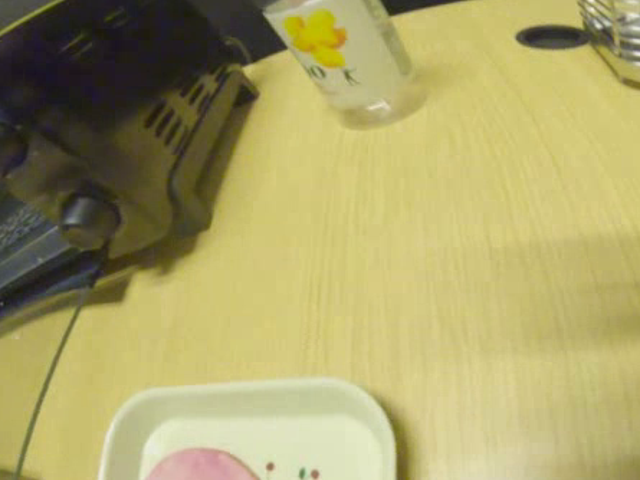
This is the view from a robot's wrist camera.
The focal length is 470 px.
**Question:** Going by depth from the camera, is the spot located at (52,164) the nearer one relative to point (637,446)? Format: JSON
**Answer:** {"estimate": false}

**Question:** How far away does point (611,204) sit from the point where this was shot in mm? Format: JSON
**Answer:** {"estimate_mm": 163}

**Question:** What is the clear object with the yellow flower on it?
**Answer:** It looks like a clear bottle with a flower label.

**Question:** Camera-to-white square plate located at (246,405) range in mm? Format: JSON
**Answer:** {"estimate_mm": 167}

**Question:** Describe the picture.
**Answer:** A light wood-grain table holds a black appliance with a knob, a clear bottle with a yellow flower design, part of a wire rack or basket, and a pale tray with something pink in it.

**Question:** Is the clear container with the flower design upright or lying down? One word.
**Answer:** Upright

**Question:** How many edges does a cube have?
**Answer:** Twelve edges

